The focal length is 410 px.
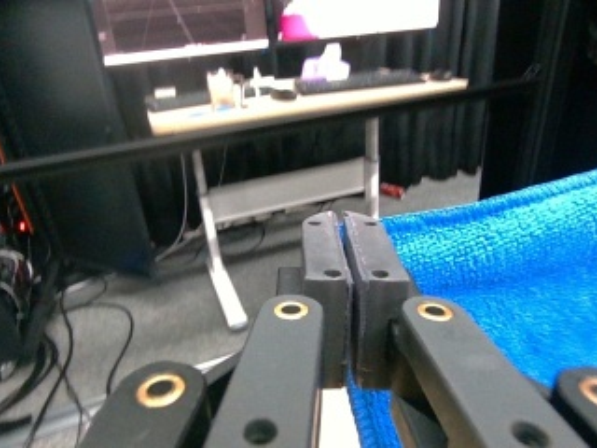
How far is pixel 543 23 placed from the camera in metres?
1.184

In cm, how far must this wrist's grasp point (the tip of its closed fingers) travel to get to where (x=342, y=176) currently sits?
170.9

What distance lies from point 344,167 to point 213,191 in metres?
0.575

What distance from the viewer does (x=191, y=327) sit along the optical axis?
1.469 metres

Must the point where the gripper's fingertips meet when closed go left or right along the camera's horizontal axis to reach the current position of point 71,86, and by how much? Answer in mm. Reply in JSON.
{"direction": "left", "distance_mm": 729}

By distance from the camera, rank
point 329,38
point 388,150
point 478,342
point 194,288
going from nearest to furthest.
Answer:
point 478,342, point 329,38, point 194,288, point 388,150

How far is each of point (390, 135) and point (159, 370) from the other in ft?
7.634

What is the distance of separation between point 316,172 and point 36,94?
41.91 inches

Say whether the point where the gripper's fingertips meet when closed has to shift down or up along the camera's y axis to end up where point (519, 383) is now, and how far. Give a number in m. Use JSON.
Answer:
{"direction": "down", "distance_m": 0.020}

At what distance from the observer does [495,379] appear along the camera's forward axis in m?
0.056

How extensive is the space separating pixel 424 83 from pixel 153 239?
137.3cm

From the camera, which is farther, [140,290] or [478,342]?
[140,290]

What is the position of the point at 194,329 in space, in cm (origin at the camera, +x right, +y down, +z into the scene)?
(-37.2, 37.9, 145.4)

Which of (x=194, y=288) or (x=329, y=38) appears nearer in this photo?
(x=329, y=38)

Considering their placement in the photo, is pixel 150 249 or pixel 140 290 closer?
pixel 150 249

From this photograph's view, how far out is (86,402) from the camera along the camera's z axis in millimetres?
1202

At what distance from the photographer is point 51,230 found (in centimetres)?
169.3

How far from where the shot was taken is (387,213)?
7.123ft

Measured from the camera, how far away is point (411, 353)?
6.7 cm

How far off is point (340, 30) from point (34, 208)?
139.9cm

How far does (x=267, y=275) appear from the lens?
173.3 cm

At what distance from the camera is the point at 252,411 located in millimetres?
51

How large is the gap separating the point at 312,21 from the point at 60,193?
3.769ft

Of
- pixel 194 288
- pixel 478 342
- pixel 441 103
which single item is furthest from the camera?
pixel 194 288

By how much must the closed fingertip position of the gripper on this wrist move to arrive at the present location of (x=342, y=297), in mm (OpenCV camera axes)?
(-1, 13, -31)

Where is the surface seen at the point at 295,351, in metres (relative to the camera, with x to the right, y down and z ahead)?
(0.000, 0.019, 0.062)

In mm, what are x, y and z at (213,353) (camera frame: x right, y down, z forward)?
(-282, 431, 1345)
